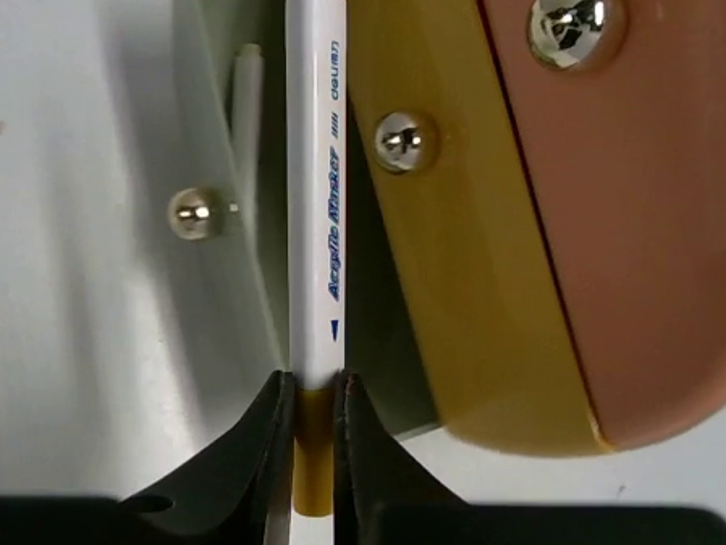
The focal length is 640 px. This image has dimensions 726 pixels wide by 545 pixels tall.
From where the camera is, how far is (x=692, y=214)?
0.144 metres

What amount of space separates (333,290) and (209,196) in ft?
0.429

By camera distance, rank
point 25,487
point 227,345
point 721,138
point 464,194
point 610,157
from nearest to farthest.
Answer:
point 721,138 < point 610,157 < point 464,194 < point 25,487 < point 227,345

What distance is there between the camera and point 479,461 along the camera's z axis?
362mm

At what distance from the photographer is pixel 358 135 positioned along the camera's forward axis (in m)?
0.258

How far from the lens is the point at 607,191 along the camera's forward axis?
162mm

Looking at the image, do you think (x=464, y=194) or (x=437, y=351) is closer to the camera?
(x=464, y=194)

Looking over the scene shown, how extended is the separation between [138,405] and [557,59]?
0.766 feet

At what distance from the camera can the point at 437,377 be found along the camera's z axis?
24.2cm

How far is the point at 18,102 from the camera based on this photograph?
0.969ft

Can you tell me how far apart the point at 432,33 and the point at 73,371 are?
0.211 m

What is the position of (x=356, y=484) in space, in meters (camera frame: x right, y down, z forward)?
(-0.001, 0.028, 0.081)

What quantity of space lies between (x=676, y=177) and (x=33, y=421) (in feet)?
0.873

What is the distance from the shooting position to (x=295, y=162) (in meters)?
0.140

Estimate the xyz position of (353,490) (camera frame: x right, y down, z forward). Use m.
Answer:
(-0.001, 0.028, 0.080)

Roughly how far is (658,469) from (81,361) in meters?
0.366

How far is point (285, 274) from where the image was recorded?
235mm

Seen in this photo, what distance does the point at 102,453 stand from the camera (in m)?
0.281

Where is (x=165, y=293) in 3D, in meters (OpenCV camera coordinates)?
(-0.097, 0.010, 0.307)

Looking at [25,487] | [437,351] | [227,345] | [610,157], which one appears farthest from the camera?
[227,345]

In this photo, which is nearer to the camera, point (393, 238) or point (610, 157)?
point (610, 157)

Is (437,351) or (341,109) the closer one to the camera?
(341,109)

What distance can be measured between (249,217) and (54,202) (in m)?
0.119
